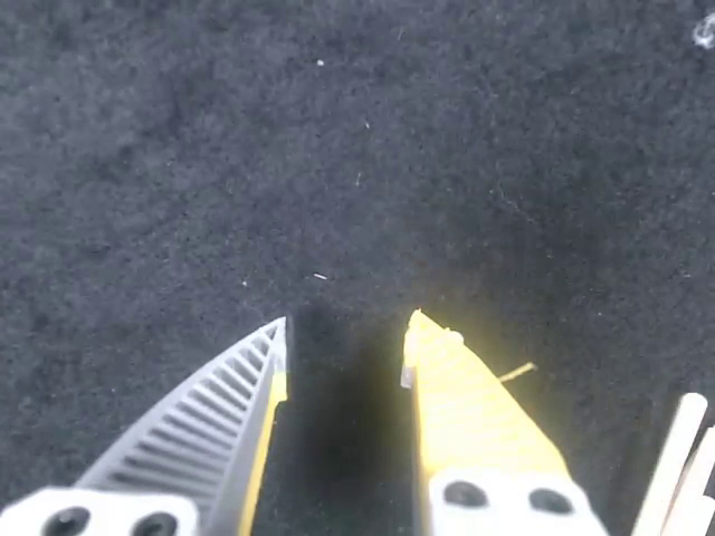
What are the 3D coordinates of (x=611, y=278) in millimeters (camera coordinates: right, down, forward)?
(72, 5, 138)

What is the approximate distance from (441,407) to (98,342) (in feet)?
0.278

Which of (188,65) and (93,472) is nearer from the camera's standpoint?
(93,472)

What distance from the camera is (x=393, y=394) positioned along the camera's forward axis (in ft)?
0.456

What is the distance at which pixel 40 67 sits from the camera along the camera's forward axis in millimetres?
109

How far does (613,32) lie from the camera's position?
0.400 feet

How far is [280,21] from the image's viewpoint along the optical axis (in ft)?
0.368

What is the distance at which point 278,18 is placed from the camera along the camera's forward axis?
11.2cm

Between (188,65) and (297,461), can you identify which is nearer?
(188,65)

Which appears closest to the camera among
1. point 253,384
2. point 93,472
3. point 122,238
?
point 93,472

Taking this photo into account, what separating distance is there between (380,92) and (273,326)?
0.196 ft

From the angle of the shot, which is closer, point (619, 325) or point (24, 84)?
point (24, 84)

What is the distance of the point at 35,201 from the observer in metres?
0.116

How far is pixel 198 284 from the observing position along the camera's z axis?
12.5 centimetres

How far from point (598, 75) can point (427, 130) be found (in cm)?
4.4

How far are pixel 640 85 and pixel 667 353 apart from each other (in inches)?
2.98

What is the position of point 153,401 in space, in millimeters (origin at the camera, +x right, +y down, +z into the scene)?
(-49, 36, 131)

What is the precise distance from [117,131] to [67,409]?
7.1cm

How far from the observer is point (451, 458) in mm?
81

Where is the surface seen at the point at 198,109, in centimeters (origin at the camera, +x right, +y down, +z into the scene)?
(-3.3, -3.4, 11.5)

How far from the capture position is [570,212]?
132 mm

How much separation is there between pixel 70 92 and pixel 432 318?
10.1 cm

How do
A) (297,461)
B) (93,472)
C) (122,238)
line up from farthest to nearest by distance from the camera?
(297,461) > (122,238) > (93,472)
